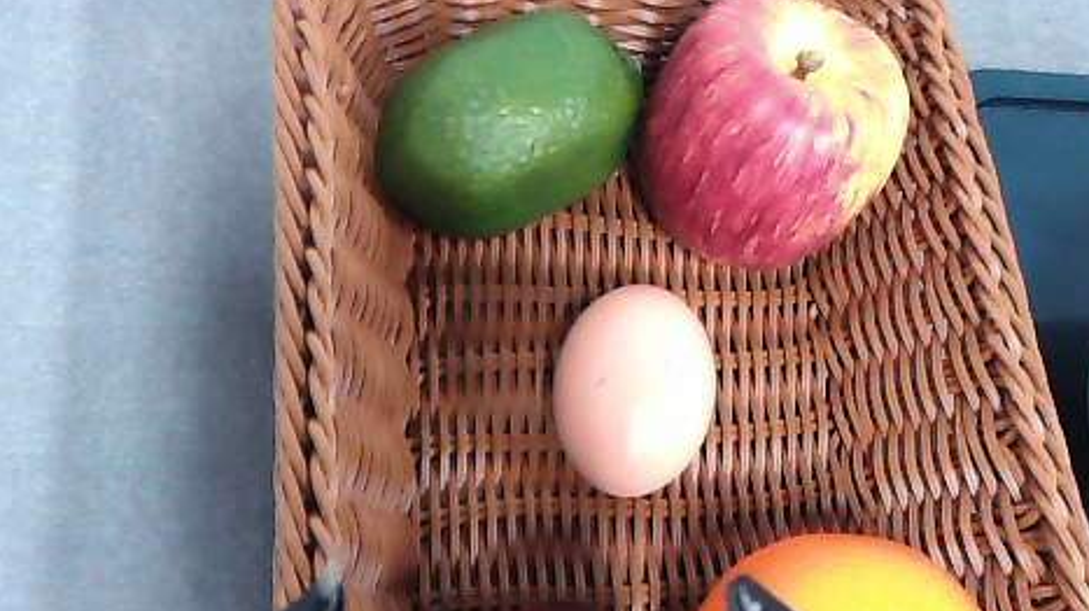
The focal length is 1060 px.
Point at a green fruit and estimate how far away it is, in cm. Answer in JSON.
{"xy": [507, 124], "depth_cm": 27.6}
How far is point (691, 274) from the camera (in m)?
0.333
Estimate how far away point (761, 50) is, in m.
0.280
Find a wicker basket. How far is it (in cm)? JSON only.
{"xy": [884, 406], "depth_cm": 31.2}
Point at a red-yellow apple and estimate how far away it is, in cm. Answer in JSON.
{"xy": [777, 120], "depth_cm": 27.3}
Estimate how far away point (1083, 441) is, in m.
0.349
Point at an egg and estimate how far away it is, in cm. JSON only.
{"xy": [637, 371], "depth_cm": 27.4}
